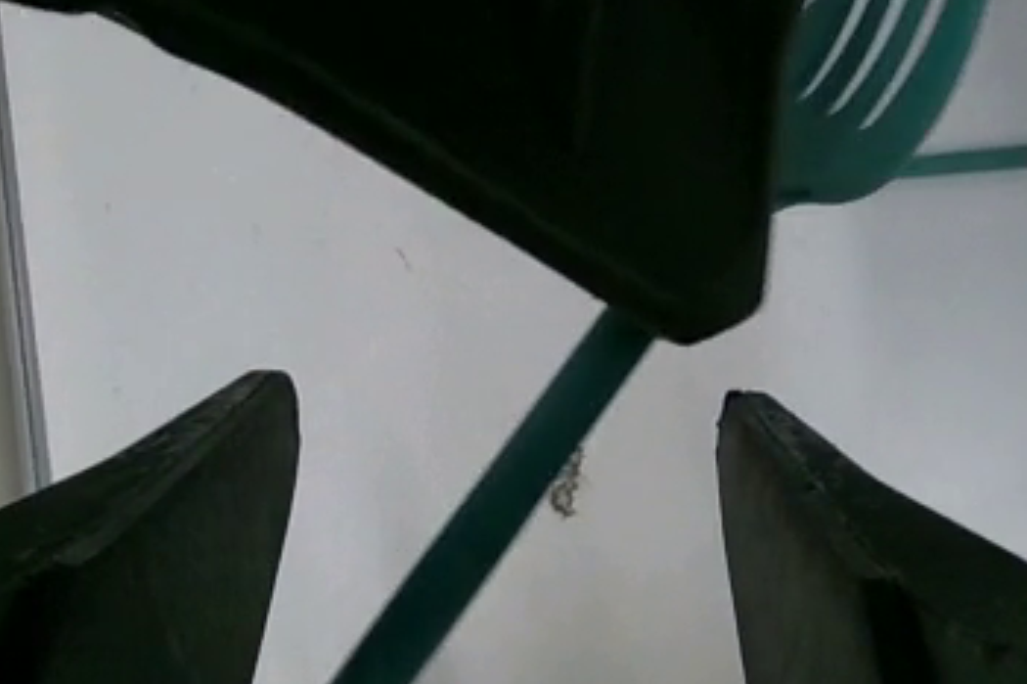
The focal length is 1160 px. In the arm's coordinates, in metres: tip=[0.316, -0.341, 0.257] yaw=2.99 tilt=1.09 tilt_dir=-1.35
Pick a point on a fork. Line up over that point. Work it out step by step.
Fork: at (837, 159)
Where the gripper would land: (986, 399)
Gap right in the picture ≈ 0.042 m (as if seen from straight overhead; perspective puts the point's pixel left of the landing spot)
Gap up in the picture ≈ 0.030 m
Picture right, in the arm's axes = (cos(yaw), sin(yaw)) = (cos(2.99), sin(2.99)) = (-0.989, 0.151)
Picture up, in the arm's axes = (-sin(yaw), cos(yaw)) = (-0.151, -0.989)
Move = gap right · picture right + gap up · picture up = 0.042 · (-0.989, 0.151) + 0.030 · (-0.151, -0.989) = (-0.046, -0.023) m
New position = tip + move = (0.316, -0.341) + (-0.046, -0.023) = (0.270, -0.364) m
Length of the move = √((-0.046)² + (-0.023)²) = 0.051 m
Lined up before the move (within 0.02 m)? 0.051 ≥ 0.02, so no
